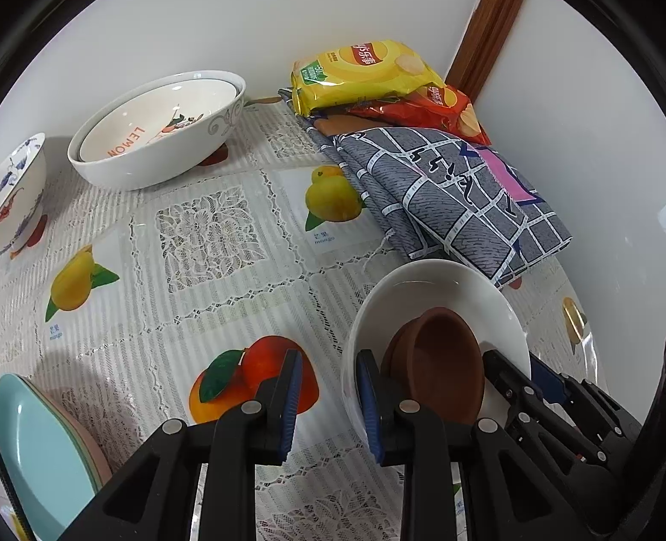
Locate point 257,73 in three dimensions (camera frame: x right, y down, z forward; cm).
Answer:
(-10.3, -28.2, 28.3)

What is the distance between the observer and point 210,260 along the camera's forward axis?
17.7cm

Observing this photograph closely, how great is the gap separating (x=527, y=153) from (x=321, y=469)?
0.560m

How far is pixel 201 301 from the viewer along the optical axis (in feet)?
0.529

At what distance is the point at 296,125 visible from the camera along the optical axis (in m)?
0.284

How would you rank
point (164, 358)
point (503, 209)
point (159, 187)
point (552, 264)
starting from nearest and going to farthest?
1. point (164, 358)
2. point (159, 187)
3. point (503, 209)
4. point (552, 264)

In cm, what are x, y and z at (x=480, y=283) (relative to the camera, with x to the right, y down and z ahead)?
(9.0, 0.6, 14.3)

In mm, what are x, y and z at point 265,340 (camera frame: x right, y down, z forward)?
(-43, 44, 158)

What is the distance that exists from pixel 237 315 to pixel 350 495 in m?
0.139

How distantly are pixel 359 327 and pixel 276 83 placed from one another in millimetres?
371

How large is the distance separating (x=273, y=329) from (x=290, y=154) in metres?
0.182

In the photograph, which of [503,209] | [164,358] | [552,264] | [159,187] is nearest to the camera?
[164,358]

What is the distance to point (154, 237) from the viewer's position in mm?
172

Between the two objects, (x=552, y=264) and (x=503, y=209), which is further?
(x=552, y=264)

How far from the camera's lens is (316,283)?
0.185 m

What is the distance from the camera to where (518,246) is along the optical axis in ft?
0.762

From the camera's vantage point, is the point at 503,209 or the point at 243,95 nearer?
the point at 243,95

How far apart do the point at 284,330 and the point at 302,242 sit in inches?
2.76

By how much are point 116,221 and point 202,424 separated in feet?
0.687

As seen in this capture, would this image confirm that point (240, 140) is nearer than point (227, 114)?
No

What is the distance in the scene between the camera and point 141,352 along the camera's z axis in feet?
0.440

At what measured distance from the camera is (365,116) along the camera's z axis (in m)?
0.300

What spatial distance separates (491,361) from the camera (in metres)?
0.136
